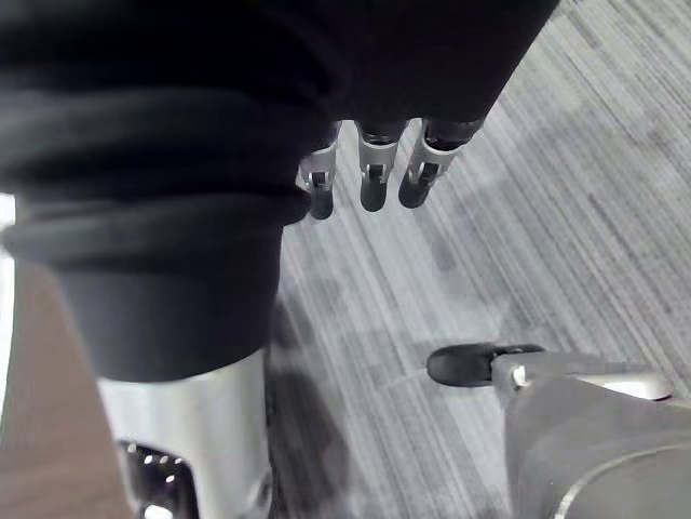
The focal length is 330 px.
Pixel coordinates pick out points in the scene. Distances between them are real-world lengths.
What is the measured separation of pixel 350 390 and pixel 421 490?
0.615ft

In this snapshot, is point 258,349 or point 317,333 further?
point 317,333

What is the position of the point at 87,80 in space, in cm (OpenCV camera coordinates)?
(-2.8, -2.2, 3.7)

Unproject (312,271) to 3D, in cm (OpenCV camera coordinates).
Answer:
(-5.1, -0.2, 69.1)

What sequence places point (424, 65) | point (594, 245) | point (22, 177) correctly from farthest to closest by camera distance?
point (594, 245), point (424, 65), point (22, 177)

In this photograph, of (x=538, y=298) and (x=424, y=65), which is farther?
(x=538, y=298)

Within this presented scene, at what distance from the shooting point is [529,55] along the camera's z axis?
2.005 feet

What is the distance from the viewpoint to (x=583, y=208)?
1.695 feet

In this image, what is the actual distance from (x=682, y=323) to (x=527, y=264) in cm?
20.5

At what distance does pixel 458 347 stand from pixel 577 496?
16.25 inches

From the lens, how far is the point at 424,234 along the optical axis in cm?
60.5

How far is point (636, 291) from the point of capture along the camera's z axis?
0.466 m

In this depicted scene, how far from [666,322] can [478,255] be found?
0.854 feet

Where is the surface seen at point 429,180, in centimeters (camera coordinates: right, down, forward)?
(4.4, -4.4, 15.6)

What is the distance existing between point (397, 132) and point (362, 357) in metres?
0.528

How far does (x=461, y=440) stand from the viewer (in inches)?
20.22

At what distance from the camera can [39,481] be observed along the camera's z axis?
301 millimetres

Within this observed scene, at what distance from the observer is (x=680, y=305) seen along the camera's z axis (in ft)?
1.447

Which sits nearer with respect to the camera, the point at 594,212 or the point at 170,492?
the point at 170,492

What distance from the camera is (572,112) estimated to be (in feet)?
1.824

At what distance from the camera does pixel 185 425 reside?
0.169 feet

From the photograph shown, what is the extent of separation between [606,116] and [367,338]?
0.549m

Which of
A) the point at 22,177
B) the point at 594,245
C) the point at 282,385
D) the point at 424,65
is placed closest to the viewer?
the point at 22,177
